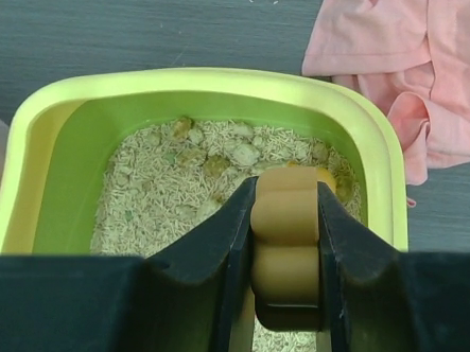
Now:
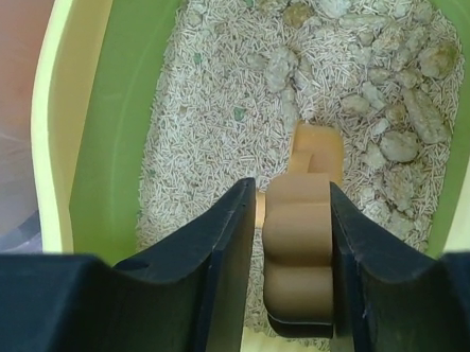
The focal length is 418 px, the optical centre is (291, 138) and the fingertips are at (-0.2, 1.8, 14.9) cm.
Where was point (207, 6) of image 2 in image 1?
[133, 167]
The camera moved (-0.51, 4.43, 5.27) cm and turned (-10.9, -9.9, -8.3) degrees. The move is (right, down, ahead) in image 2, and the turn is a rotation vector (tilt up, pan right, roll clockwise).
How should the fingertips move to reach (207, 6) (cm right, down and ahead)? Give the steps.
In image 1: (133, 167)
Lens distortion: small
With the camera's turn undone = (133, 167) rotated by (10.9, 9.9, 8.3) degrees = (213, 71)
Disparity in y = 71 - 6 = 65 px
Pixels from centre = 71 - 138 = -67 px
Depth = (focal length · move down - pixels from centre · move ahead) / disparity = (418 · 4.43 - (-67) · 5.27) / 65 = (1851.74 - (-353.09)) / 65 = 2204.83 / 65 = 33.9 cm
Right of the camera = (x - centre x) · depth / focal length = (207 - 291) · 33.9 / 418 = -6.8 cm
Down from the camera = (y - centre y) · depth / focal length = (6 - 138) · 33.9 / 418 = -10.7 cm
From the fingertips = (right, down, depth) - fingertips = (-6.8, -10.7, 33.9) - (-0.2, 1.8, 14.9) = (-6.6, -12.5, 19.0) cm
Between the fingers? no
